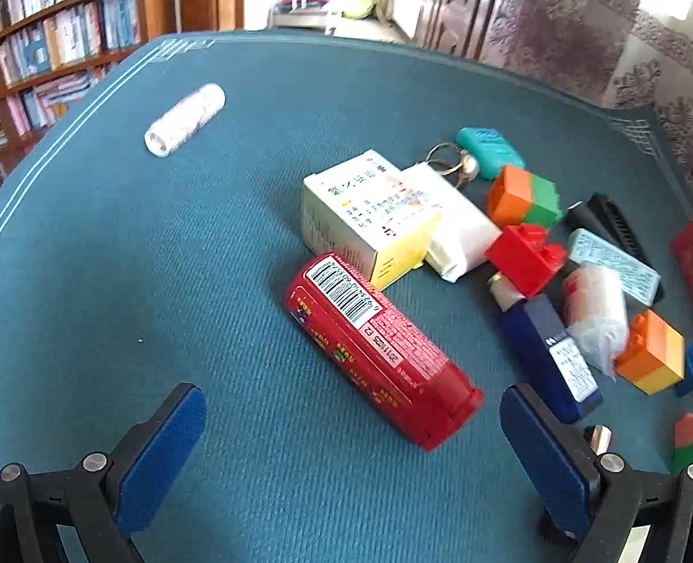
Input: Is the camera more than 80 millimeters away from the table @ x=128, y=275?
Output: Yep
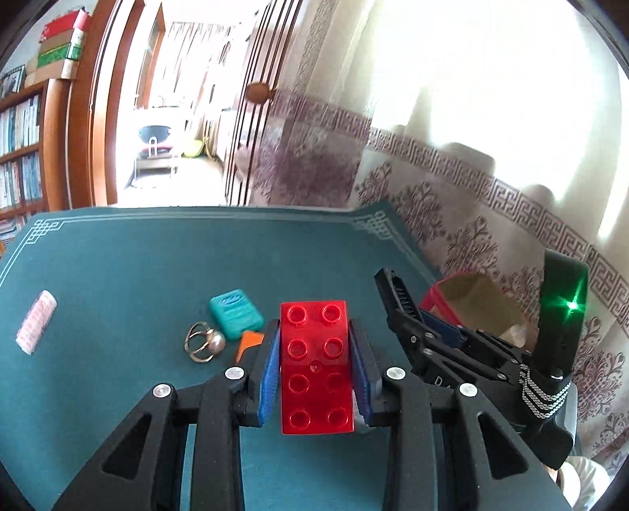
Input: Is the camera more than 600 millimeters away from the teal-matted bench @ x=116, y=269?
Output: Nope
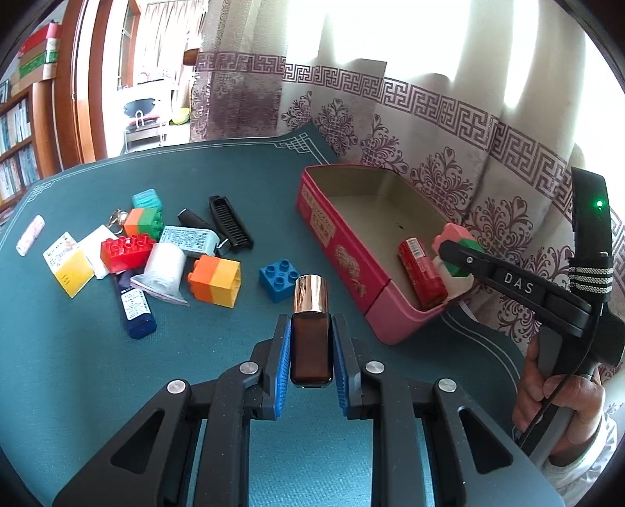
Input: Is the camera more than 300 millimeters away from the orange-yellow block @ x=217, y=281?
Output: Nope
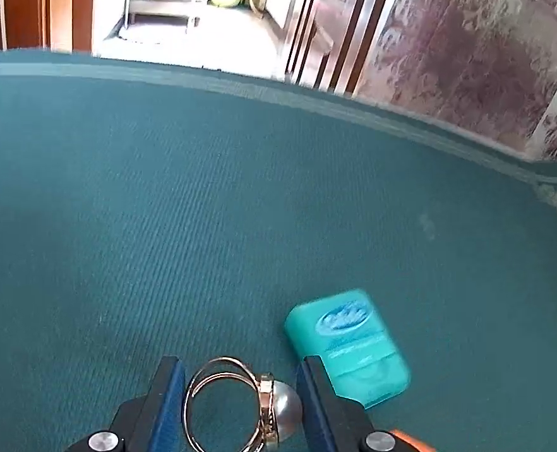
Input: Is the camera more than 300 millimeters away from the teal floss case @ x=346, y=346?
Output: Nope
